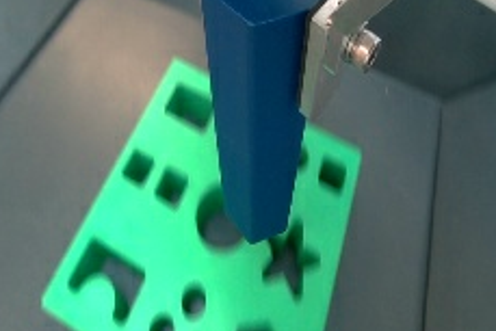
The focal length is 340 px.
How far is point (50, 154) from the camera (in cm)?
40.6
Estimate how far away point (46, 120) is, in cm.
42.7
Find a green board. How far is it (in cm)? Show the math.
Pixel: (157, 277)
Edges: (100, 192), (327, 305)
Span in the image = √((327 − 100)² + (305 − 192)²) = 254 px
Actual span ≈ 23.0 cm
Distance = focal length × actual span ÷ span in the image = 340 × 23.0 ÷ 254 = 30.8 cm
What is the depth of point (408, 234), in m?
0.38
